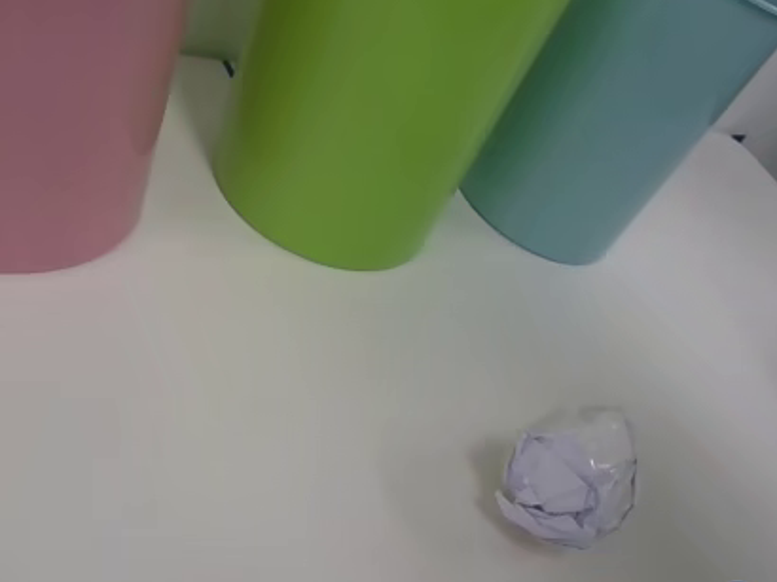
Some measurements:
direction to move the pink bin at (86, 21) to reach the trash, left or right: right
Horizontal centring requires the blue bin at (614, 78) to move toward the left.
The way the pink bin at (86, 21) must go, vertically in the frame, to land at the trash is down.
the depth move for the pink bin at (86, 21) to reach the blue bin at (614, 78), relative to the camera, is farther
